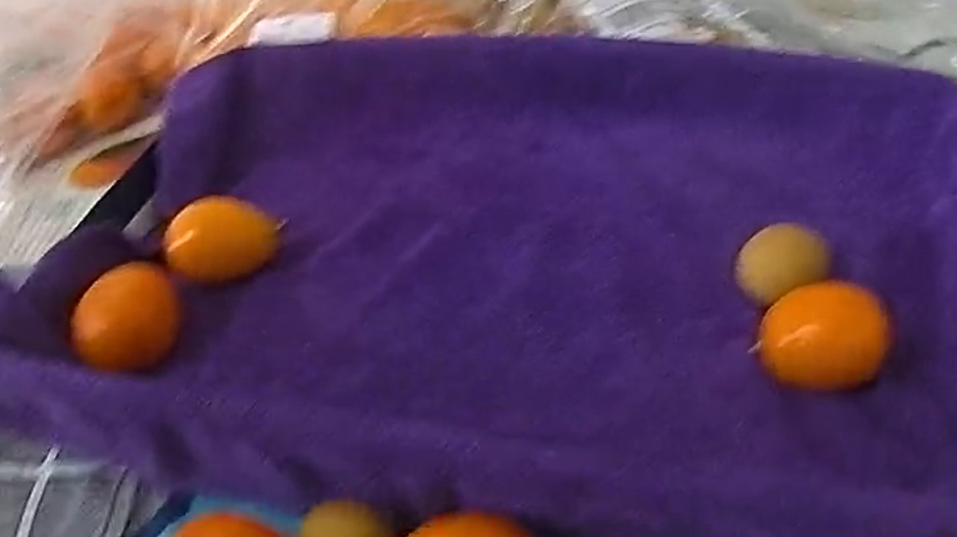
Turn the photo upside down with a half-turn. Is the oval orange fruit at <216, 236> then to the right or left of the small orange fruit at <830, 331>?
Right.
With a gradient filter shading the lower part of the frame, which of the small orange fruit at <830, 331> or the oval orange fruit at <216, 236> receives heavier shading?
The small orange fruit.
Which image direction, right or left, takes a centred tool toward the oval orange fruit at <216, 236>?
Left.
